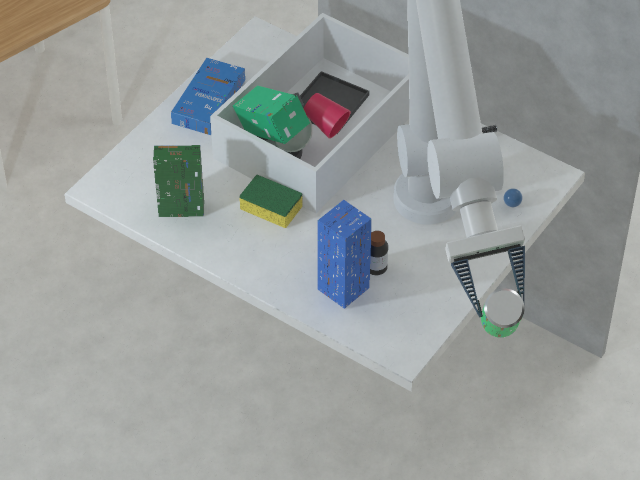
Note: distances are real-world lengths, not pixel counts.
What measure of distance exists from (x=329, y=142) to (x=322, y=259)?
0.411 m

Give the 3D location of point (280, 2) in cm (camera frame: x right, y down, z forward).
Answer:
(-11.6, -69.9, 536.5)

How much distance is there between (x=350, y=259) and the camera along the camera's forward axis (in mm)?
3364

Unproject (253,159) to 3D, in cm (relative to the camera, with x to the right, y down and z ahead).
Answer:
(-13.2, -16.0, 363.2)

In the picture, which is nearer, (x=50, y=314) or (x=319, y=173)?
(x=319, y=173)

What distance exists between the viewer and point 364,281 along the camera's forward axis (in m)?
3.458

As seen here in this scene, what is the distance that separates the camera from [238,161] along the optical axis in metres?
3.669

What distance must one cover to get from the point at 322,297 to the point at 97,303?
4.170 ft

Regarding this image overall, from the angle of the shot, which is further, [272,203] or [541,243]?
[541,243]

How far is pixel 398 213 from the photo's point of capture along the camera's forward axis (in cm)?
361.8

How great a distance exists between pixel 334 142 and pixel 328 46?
0.249 meters

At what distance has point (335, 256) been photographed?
3.367 meters

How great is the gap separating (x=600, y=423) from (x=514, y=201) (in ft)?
3.169

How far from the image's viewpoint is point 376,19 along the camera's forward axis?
4180 millimetres

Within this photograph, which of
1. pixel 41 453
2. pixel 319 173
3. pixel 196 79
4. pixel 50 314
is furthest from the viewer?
pixel 50 314

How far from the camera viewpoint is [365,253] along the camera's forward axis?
339.8 cm

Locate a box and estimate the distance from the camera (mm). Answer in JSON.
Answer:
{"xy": [344, 253], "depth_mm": 3337}

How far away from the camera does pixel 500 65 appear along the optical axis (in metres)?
4.033
